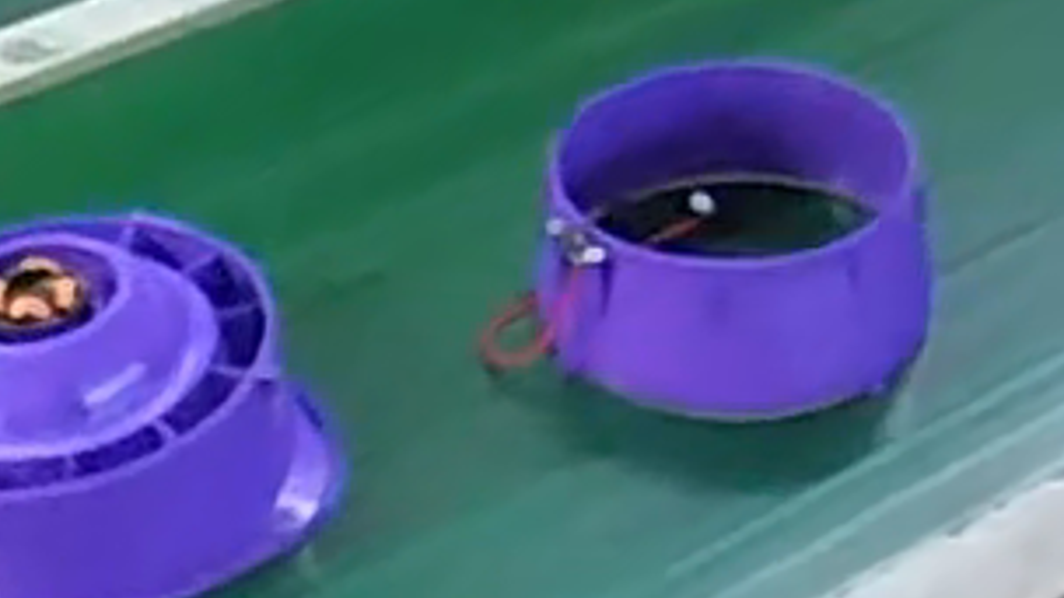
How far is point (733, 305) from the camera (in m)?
0.638
